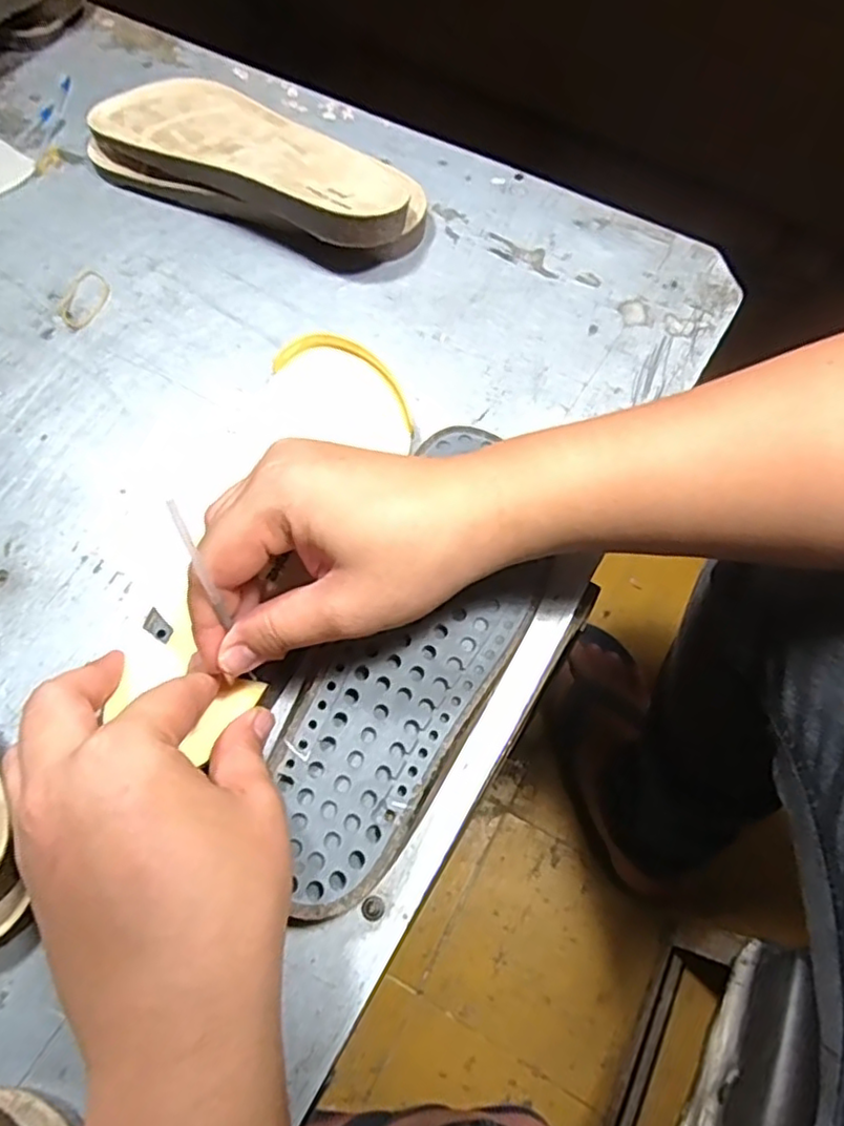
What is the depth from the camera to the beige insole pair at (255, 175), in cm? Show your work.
Edge pixels: (91, 108), (421, 224)
True size parallel to the image plane ≈ 25.5 cm
Apparent size = √((421 − 91)² + (224 − 108)²) = 350 px
Focal length ≈ 680 px
Distance from the camera = focal length × true size ÷ apparent size = 680 × 25.5 ÷ 350 = 49.5 cm
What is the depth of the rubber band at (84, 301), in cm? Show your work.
Edge pixels: (101, 276), (66, 326)
True size parallel to the image plane ≈ 4.3 cm
Apparent size = √((101 − 66)² + (326 − 276)²) = 61 px
Distance from the camera = focal length × true size ÷ apparent size = 680 × 4.3 ÷ 61 = 47.9 cm
